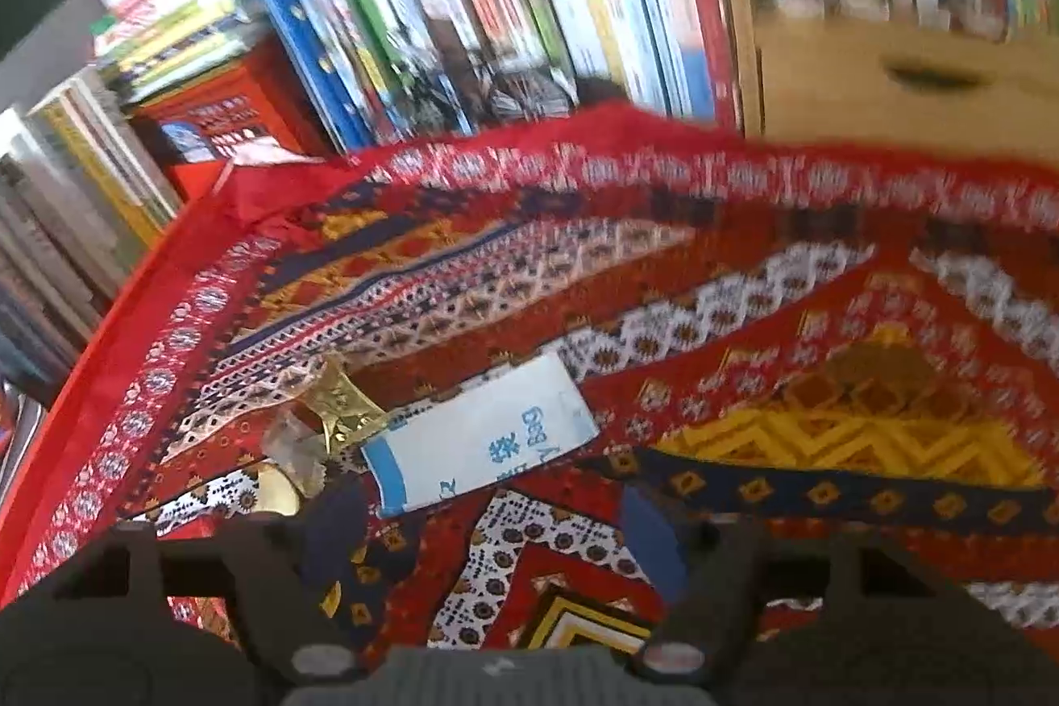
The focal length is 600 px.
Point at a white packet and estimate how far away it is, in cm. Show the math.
Location: (483, 434)
Endpoints: (376, 479), (580, 394)
Apparent span = √((580 − 376)² + (479 − 394)²) = 221 px
True span ≈ 11.9 cm
Distance from the camera = focal length × true span ÷ apparent span = 600 × 11.9 ÷ 221 = 32.3 cm
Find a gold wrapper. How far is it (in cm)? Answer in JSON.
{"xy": [341, 406], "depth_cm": 32.9}
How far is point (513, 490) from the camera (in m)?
0.289
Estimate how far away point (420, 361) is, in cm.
35.8
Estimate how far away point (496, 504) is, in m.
0.287
